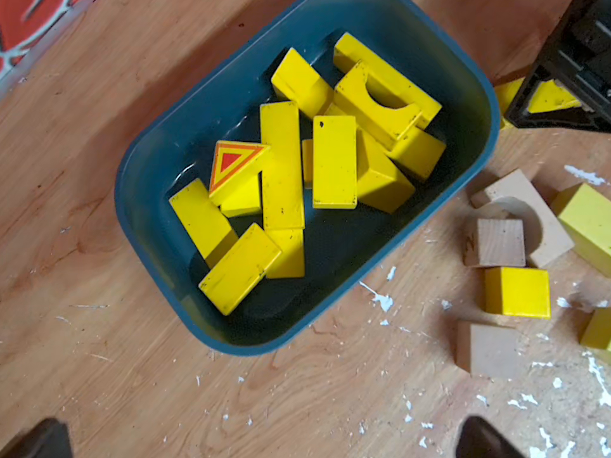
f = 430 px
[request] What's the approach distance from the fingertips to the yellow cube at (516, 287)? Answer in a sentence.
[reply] Along where the gripper points, the separation between its tips and the yellow cube at (516, 287) is 6.4 inches.
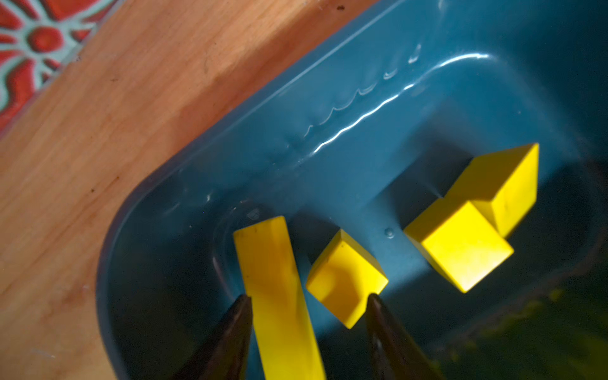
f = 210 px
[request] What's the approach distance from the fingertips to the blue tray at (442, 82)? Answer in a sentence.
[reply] Along where the gripper points, the separation between its tips and the blue tray at (442, 82) is 3.1 inches.
